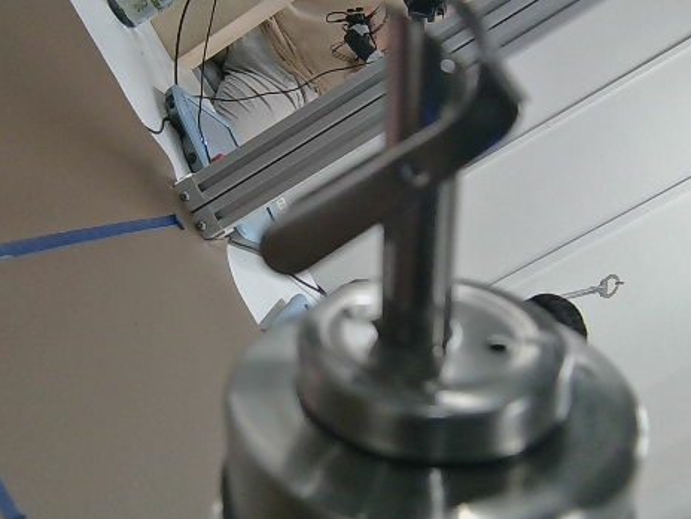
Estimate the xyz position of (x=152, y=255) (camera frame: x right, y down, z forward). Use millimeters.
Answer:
(-161, -3, 573)

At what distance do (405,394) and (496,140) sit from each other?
0.173ft

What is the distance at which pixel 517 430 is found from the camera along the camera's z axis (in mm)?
136

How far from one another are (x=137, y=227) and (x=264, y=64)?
1179 millimetres

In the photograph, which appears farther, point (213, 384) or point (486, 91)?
point (213, 384)

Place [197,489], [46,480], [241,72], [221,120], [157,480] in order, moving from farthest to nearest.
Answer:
[241,72]
[221,120]
[197,489]
[157,480]
[46,480]

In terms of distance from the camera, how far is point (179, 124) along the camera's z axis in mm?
1096

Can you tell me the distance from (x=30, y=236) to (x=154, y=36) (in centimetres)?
95.5

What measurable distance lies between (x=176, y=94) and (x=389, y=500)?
1.080 meters

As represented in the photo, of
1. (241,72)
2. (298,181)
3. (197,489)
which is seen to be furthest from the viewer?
(241,72)

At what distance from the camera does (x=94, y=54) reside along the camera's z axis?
2.235ft

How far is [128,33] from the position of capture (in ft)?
3.792

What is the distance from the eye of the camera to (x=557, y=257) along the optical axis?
253.0cm

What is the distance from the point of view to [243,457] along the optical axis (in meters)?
0.146

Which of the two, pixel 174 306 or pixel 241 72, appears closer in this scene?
pixel 174 306

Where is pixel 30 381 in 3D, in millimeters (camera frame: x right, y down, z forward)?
(-168, 65, 367)

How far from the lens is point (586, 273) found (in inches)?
99.36

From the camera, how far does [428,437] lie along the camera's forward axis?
5.21 inches

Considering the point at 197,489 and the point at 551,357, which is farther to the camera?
the point at 197,489

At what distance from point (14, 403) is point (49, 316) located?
72 millimetres

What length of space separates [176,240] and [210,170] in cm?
8.1

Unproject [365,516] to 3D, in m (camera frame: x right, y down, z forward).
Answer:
(0.004, 0.047, 0.128)

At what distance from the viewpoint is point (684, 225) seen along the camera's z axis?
245.2 cm
